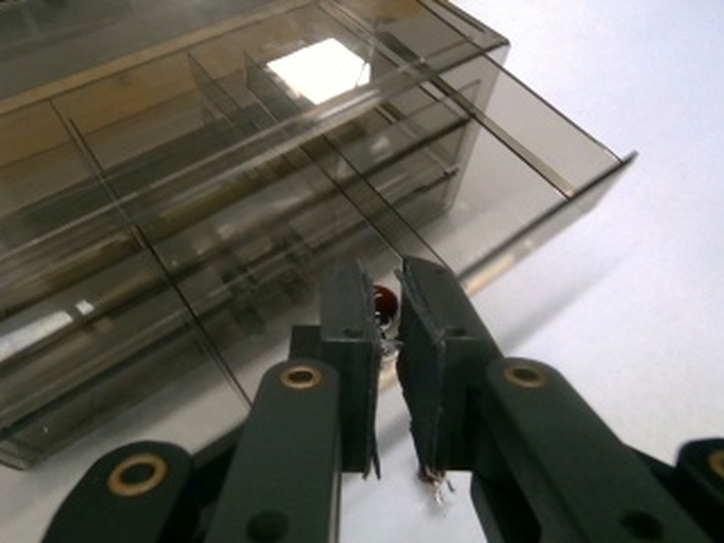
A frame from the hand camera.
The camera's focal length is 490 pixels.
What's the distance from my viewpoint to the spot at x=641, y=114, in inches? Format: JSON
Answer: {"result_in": 13.3}
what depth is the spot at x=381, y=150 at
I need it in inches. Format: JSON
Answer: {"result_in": 7.7}
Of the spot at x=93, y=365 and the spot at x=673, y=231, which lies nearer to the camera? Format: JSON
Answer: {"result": "spot at x=93, y=365"}
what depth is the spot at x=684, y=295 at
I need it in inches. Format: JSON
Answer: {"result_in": 10.4}
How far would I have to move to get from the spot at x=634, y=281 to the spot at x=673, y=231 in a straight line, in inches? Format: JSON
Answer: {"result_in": 1.8}
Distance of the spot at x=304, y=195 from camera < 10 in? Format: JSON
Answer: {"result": true}
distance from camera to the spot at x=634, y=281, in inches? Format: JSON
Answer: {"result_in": 10.4}
